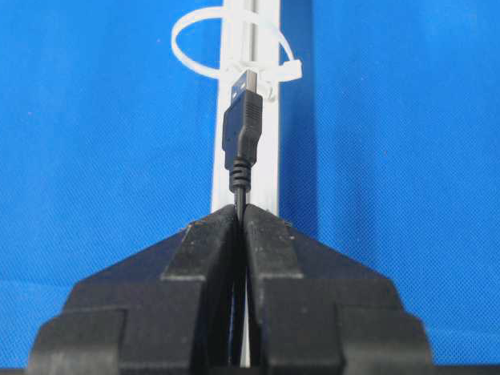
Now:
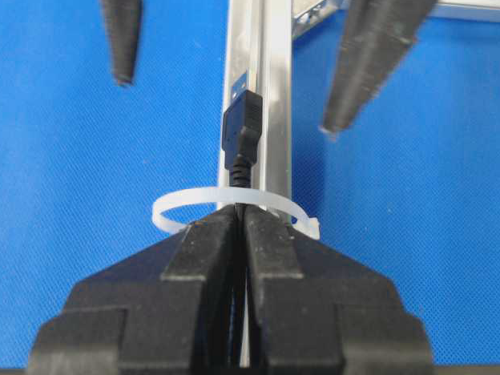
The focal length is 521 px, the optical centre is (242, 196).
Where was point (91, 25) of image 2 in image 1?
out of view
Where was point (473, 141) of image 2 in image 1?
[433, 29]
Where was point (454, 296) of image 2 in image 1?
[414, 142]
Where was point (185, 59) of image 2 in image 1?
out of view
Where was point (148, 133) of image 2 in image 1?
[163, 20]
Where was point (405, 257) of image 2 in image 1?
[374, 114]
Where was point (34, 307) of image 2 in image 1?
[74, 146]
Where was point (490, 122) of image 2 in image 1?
[448, 15]
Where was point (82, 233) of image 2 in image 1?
[110, 94]
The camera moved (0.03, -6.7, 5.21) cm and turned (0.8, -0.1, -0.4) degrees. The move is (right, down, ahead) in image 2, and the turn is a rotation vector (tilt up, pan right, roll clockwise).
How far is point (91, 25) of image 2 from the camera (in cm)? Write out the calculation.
Same point in image 1: out of view, so can't triangulate
Depth by eye ≈ 27.1 cm
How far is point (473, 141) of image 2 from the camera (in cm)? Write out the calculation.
Same point in image 1: (433, 29)
Lens distortion: small
Corrected for the turn = (433, 29) rotated by (-0.8, 0.1, 0.4) degrees = (434, 38)
Shift in y = 38 − 141 = -103 px
Pixels from centre = 38 − 196 = -158 px
Depth = (focal length × move down − pixels from centre × move ahead) ÷ shift = (521 × (-6.7) − (-158) × 5.21) ÷ (-103) = (-3490.7 − (-823.18)) ÷ (-103) = -2667.52 ÷ (-103) = 25.9 cm
